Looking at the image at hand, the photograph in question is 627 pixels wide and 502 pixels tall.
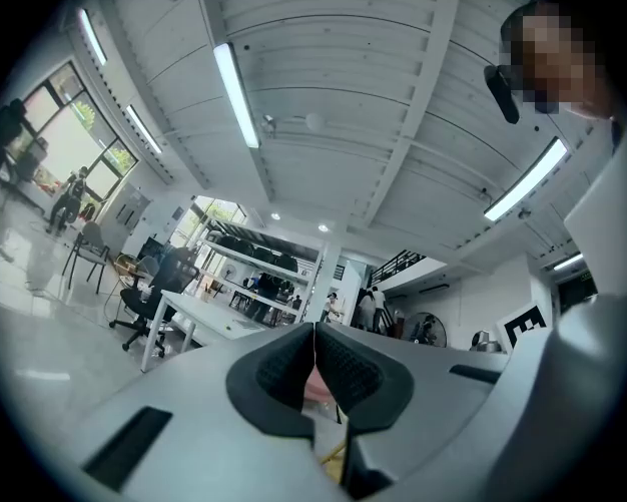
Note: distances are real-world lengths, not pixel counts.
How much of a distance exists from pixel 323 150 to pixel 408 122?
1150mm

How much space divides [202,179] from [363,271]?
8.739m

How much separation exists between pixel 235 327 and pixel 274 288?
1.597 metres

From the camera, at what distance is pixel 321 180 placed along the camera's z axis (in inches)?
95.97

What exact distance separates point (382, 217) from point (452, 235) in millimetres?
1499

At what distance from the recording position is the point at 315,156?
2042 millimetres

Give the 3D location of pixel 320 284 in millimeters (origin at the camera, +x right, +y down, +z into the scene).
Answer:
(105, 536, 2421)

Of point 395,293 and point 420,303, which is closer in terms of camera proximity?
point 420,303

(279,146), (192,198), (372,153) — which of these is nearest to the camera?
(372,153)

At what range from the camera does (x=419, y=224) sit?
98.67 inches

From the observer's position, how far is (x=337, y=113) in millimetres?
1385

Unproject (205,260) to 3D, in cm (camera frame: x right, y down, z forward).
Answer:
(-565.8, 48.0, 705.0)

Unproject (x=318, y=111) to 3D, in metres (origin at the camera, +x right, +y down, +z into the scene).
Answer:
(0.048, -1.640, 1.415)

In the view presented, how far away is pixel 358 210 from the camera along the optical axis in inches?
110.33

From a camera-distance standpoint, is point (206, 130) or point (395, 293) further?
point (395, 293)

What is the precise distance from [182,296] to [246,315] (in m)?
1.355

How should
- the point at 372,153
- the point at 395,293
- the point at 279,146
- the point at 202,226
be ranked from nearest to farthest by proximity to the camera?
the point at 372,153 → the point at 279,146 → the point at 202,226 → the point at 395,293

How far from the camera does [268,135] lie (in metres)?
1.885

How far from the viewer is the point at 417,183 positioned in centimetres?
182.8

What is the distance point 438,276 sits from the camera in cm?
389.8

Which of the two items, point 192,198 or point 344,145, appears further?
point 192,198

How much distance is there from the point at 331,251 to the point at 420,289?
4870 millimetres

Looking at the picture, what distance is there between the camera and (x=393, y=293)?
20.679ft
